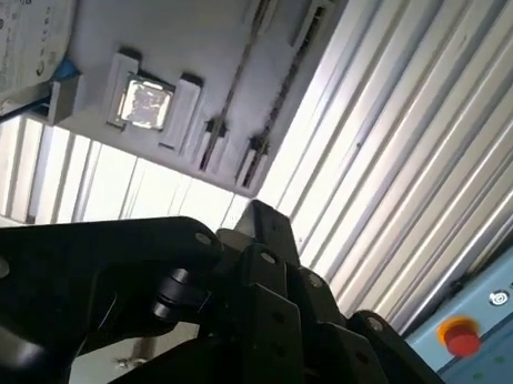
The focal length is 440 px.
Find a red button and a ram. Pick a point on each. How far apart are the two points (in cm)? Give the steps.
Red button: at (460, 337), depth ≈ 38.5 cm
Ram: at (232, 92), depth ≈ 32.8 cm
Offset across the image ≈ 28.0 cm
Depth offset = 38.5 − 32.8 = 5.7 cm
Distance = √(offset across the image² + depth offset²) = √(28.0² + 5.7²) = 28.6 cm
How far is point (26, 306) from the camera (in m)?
0.069
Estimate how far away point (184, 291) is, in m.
0.106
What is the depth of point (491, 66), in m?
0.322
